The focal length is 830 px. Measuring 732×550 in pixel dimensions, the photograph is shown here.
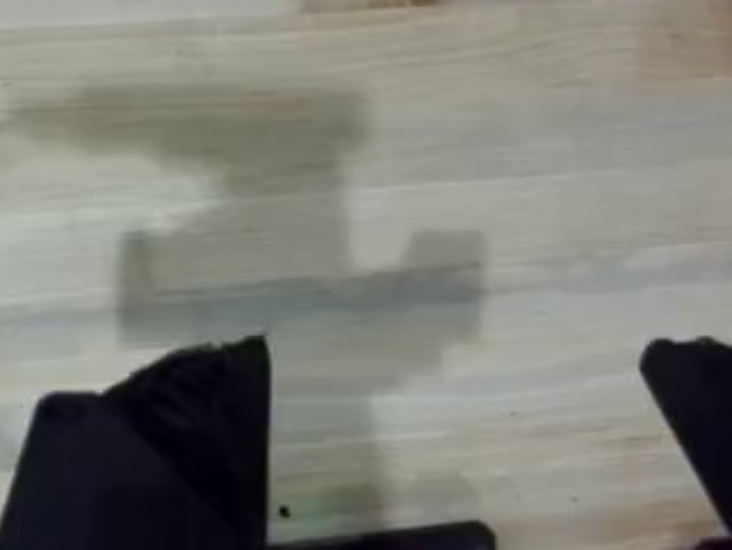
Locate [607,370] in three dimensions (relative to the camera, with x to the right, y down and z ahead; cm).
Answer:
(13.7, 5.5, 49.4)

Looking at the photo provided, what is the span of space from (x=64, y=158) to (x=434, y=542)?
293 mm

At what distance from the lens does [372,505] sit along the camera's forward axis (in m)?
0.474

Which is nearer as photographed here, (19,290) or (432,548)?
(19,290)

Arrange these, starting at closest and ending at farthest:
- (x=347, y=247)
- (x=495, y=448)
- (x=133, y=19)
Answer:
(x=133, y=19)
(x=347, y=247)
(x=495, y=448)

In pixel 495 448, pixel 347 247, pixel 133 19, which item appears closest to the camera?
pixel 133 19

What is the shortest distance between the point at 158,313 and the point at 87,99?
4.59 inches

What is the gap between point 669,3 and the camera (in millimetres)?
474

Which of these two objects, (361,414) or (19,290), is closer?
(19,290)

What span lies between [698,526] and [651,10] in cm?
30.0

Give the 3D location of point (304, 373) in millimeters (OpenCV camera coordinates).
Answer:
(-34, 54, 456)

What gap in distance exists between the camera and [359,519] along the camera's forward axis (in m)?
0.473

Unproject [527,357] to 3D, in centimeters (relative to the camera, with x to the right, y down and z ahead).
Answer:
(9.0, 4.7, 48.2)

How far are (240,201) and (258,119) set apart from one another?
44 millimetres

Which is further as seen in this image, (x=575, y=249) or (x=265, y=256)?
(x=575, y=249)

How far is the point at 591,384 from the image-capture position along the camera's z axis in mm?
493

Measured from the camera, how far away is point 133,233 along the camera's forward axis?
0.426m

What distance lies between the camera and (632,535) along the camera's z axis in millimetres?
511

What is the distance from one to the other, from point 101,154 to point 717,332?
361 millimetres

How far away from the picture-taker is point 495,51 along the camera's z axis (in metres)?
0.456

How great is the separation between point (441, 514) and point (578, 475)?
84 millimetres

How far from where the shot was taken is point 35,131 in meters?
0.409

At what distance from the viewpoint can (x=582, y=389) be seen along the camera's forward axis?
19.37 inches
